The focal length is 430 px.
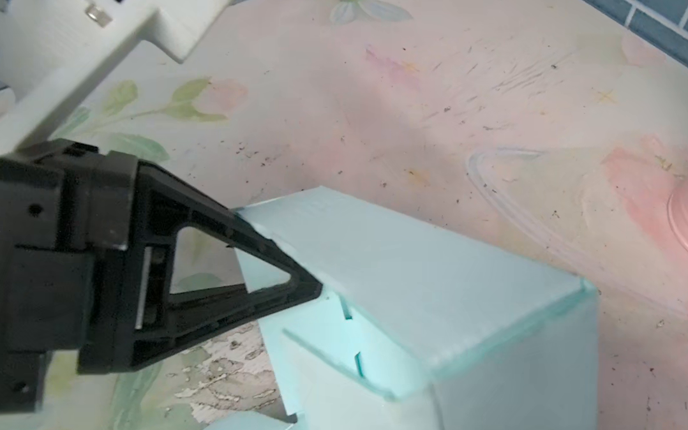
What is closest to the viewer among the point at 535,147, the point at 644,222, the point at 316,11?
the point at 644,222

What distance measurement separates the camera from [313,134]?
406mm

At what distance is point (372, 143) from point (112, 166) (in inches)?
10.37

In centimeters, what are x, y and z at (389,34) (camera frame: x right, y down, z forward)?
(5.5, -17.8, 48.8)

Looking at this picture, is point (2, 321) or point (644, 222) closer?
point (2, 321)

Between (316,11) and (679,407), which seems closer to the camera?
(679,407)

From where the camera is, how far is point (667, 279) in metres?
0.284

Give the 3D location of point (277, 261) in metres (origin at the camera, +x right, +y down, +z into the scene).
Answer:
(-0.025, 0.019, 0.193)

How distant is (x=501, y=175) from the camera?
361mm

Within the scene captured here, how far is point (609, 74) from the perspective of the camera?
16.83 inches

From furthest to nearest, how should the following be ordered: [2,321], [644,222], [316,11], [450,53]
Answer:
[316,11] → [450,53] → [644,222] → [2,321]

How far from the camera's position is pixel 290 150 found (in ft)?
1.304

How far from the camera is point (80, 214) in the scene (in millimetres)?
142

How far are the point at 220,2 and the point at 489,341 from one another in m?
0.150

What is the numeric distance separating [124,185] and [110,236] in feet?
0.047

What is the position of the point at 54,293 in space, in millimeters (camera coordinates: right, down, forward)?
(-75, 21, 138)

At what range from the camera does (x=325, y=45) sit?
1.579ft

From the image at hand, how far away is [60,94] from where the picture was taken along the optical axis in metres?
0.156

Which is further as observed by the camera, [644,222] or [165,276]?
[644,222]

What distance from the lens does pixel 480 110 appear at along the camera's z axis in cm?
40.9

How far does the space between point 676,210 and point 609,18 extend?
11.08 inches

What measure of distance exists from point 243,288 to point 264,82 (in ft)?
0.939

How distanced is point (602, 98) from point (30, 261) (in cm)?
45.4
